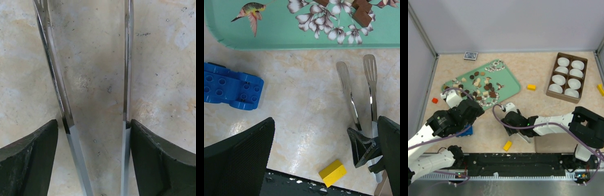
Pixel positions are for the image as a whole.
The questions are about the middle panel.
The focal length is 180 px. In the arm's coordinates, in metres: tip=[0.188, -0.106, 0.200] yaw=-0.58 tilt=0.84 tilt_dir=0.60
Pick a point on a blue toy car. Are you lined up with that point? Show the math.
Blue toy car: pixel (227, 86)
Where the gripper would land, going straight down: (285, 97)
Gap right in the image ≈ -0.089 m
Gap up in the image ≈ 0.024 m
Image right, in the arm's axes = (cos(yaw), sin(yaw)) = (cos(-0.58), sin(-0.58)) = (0.836, -0.548)
Image up, in the arm's axes = (-sin(yaw), cos(yaw)) = (0.548, 0.836)
Move = gap right · image right + gap up · image up = -0.089 · (0.836, -0.548) + 0.024 · (0.548, 0.836) = (-0.061, 0.069) m
Target = tip + move = (0.188, -0.106) + (-0.061, 0.069) = (0.127, -0.037) m
Distance to move = √((-0.061)² + 0.069²) = 0.092 m
Lined up (within 0.02 m)? 0.092 ≥ 0.02, so no
